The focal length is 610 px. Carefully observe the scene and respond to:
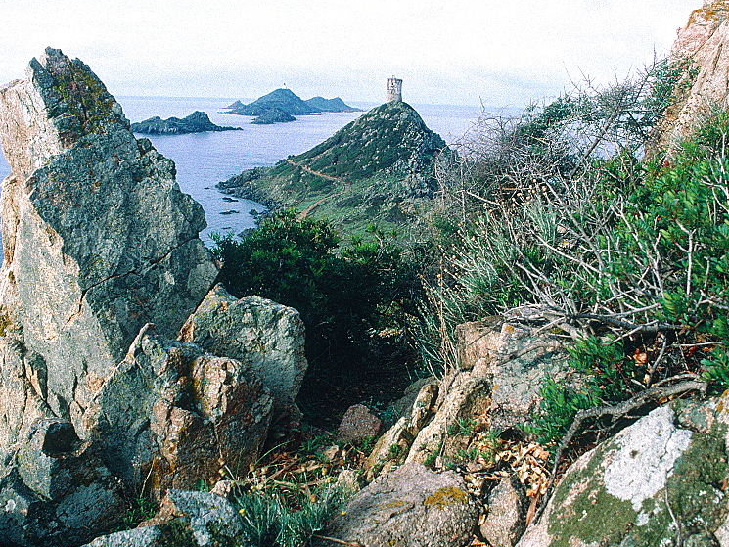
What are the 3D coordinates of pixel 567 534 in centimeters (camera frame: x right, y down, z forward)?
(109, 140, 324)

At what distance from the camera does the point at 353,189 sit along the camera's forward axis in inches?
1653

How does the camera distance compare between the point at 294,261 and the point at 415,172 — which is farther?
the point at 415,172

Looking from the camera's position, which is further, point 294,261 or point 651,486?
point 294,261

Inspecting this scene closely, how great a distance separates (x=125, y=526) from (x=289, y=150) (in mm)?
66277

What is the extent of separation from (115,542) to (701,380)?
3733mm

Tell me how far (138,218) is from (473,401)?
5076 millimetres

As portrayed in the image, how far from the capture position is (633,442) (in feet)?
11.2

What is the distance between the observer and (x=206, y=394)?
6.80m

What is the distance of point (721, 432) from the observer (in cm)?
327

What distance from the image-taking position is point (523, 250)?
7.16m

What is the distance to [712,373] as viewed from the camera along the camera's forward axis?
3.58 metres

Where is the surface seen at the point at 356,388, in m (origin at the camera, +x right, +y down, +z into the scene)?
(-0.12, 1.83, 9.70)

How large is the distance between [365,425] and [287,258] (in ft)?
10.9

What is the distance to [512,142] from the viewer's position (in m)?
11.7

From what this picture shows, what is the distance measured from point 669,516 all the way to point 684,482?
21 cm

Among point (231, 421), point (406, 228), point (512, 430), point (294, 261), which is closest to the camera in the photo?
point (512, 430)

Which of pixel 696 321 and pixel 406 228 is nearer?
pixel 696 321

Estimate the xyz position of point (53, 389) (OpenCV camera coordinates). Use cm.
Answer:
(-412, 154, 819)

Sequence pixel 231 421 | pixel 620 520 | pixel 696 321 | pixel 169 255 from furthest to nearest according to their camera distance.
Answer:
pixel 169 255
pixel 231 421
pixel 696 321
pixel 620 520

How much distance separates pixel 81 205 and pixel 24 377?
2.49 meters

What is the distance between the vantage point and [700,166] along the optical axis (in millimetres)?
5307

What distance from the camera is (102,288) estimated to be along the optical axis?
7858 millimetres
